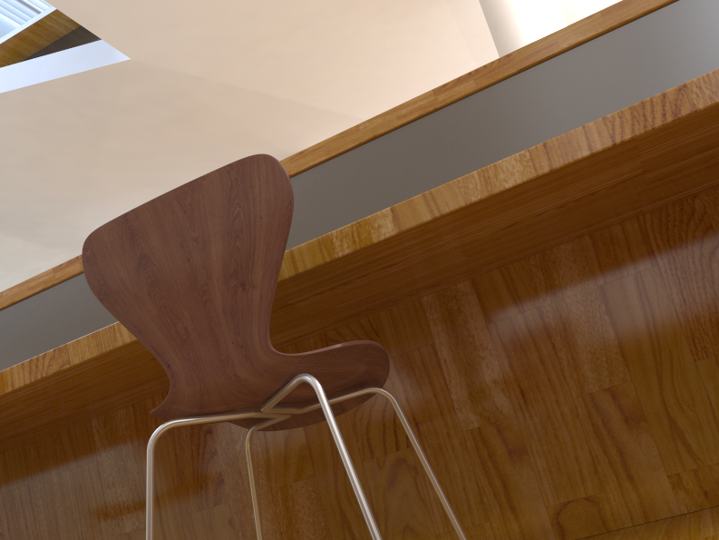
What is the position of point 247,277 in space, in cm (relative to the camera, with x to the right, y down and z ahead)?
(-16, 1, 118)

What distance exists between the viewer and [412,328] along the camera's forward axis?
5.75 feet

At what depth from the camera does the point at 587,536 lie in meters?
1.54

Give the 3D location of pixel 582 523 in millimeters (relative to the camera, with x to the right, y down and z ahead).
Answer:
(429, 487, 1550)

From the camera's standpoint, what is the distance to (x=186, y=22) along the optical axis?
5.35m

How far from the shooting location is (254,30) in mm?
5598

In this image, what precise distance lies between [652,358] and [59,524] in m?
1.50

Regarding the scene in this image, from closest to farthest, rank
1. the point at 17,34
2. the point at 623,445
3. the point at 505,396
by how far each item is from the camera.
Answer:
1. the point at 623,445
2. the point at 505,396
3. the point at 17,34

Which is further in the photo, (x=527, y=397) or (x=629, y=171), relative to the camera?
(x=527, y=397)

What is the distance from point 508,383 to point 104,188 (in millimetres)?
7630

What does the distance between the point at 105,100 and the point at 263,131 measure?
149cm

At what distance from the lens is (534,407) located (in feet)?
5.33

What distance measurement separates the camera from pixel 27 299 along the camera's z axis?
226cm

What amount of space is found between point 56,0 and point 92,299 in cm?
335

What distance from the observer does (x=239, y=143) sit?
7571 mm

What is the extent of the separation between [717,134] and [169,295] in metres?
0.89

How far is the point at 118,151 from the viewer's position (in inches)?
294

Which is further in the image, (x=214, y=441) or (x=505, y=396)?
(x=214, y=441)

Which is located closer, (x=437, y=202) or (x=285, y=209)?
(x=285, y=209)

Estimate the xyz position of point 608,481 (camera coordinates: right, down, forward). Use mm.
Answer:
(477, 405, 1545)

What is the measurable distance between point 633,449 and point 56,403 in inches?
48.2

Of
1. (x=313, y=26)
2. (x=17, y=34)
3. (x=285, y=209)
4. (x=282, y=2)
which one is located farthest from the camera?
(x=17, y=34)

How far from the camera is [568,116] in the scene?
1751 mm
